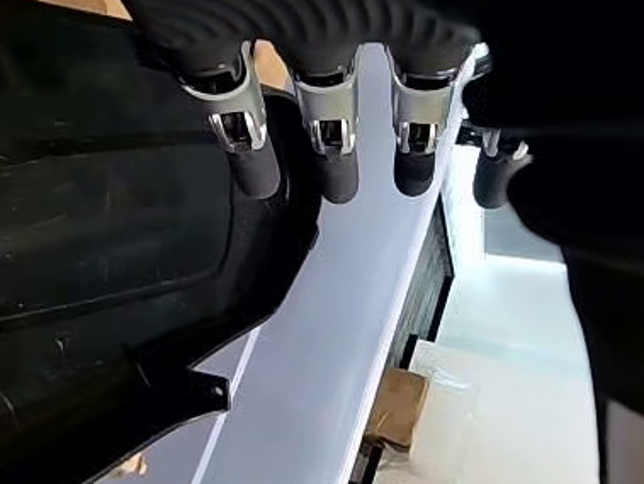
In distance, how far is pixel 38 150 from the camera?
17.3 centimetres

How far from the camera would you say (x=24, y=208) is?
171mm

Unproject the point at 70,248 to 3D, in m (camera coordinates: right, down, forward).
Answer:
(-0.082, 0.003, 0.185)

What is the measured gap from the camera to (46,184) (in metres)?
0.18

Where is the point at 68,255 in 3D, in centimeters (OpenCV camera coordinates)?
(-8.3, 0.5, 18.5)

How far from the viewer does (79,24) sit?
0.18 metres

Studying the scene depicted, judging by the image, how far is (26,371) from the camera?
0.574 feet

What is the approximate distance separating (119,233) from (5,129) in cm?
4.9

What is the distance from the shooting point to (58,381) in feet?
0.60

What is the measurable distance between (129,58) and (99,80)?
0.01 meters

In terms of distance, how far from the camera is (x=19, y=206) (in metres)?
0.17

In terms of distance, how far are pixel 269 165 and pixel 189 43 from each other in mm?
63

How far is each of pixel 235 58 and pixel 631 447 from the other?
0.310 feet

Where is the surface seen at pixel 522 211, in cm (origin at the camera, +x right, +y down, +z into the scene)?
(2.6, -0.4, 6.8)

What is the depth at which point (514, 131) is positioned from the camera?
0.212ft

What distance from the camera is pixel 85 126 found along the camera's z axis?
0.18 meters

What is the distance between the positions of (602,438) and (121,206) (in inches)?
6.91
